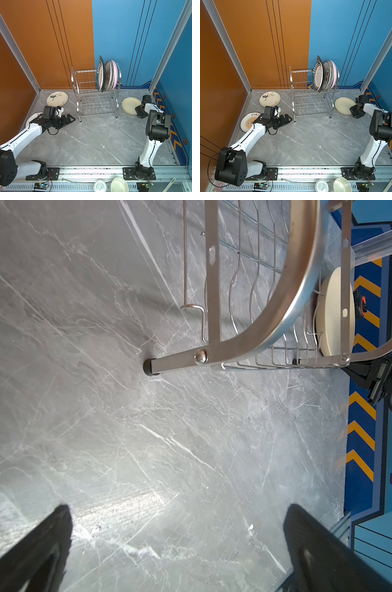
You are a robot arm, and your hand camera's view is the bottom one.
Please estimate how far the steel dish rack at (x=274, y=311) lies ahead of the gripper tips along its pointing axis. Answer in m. The steel dish rack at (x=274, y=311): 0.047 metres.
